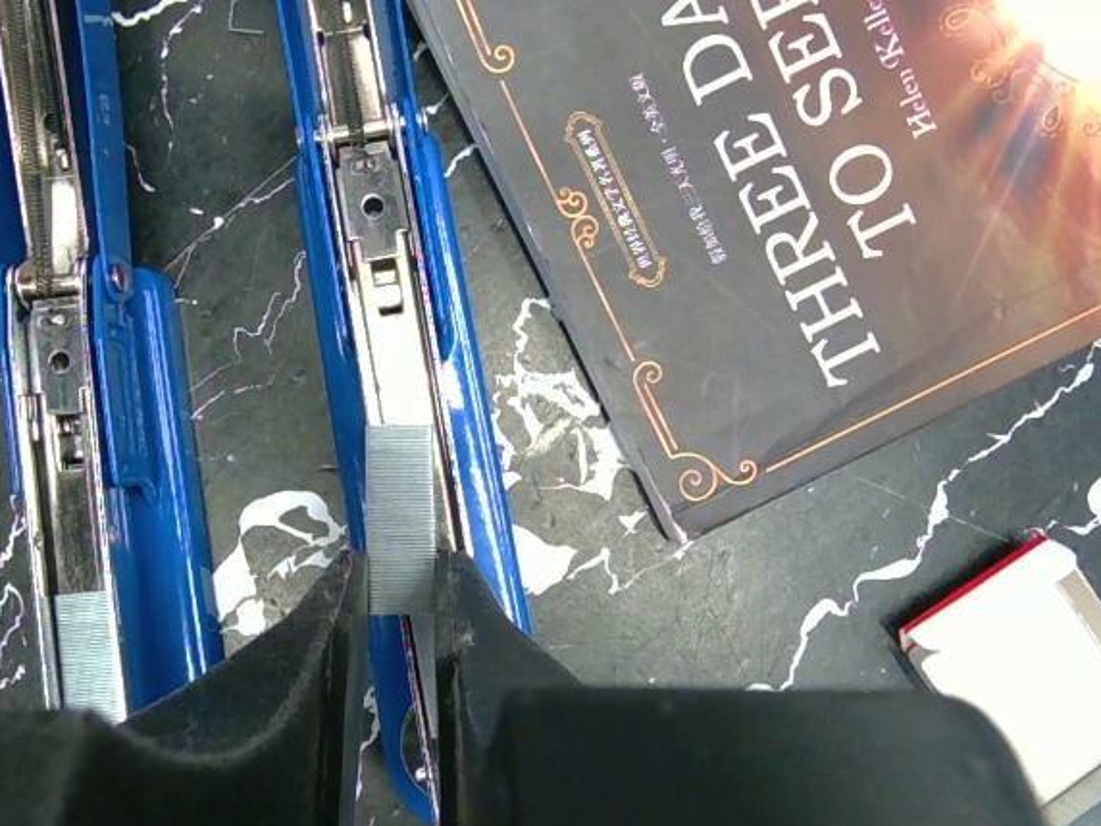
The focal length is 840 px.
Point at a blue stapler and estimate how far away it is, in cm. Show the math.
Position in the image: (89, 335)
Opposite edges: (0, 365), (181, 341)
Size in pixels = sqrt((181 - 0)^2 + (365 - 341)^2) = 183 px
Physical size: about 3.7 cm
Distance from the camera = focal length * physical size / size in pixels = 840 * 3.7 / 183 = 17.0 cm
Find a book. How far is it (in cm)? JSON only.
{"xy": [855, 201], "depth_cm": 17.6}
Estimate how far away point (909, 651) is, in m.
0.184
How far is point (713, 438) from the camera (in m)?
0.177
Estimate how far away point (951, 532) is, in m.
0.187
